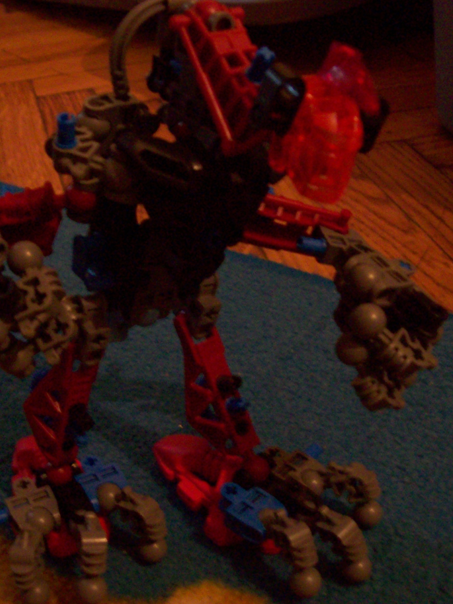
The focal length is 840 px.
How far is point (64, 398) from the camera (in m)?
0.300
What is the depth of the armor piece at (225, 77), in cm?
24.6
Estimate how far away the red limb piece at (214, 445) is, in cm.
28.2
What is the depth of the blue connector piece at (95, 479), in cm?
32.5
